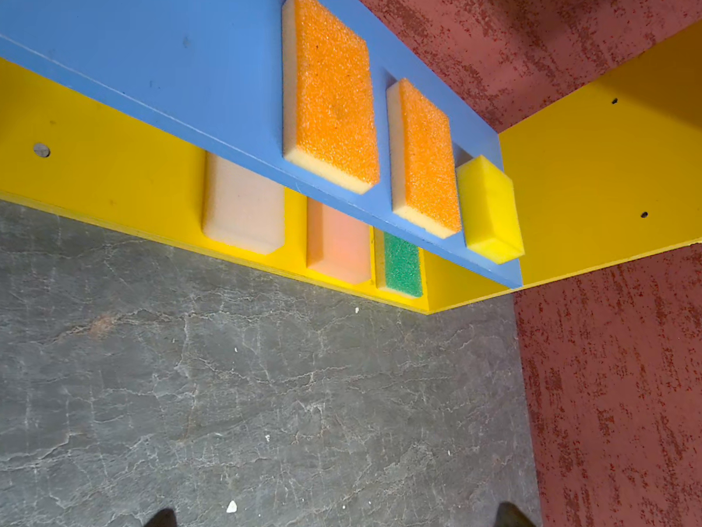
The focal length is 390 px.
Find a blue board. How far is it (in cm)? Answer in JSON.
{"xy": [156, 34], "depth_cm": 20.6}
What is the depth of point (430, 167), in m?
0.334
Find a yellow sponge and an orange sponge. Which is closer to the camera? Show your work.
Yellow sponge: at (494, 238), depth ≈ 37.5 cm
Orange sponge: at (327, 70), depth ≈ 26.5 cm
Compare the depths: 26.5 < 37.5
Closer to the camera: orange sponge
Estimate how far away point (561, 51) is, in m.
0.512
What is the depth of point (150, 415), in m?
0.297
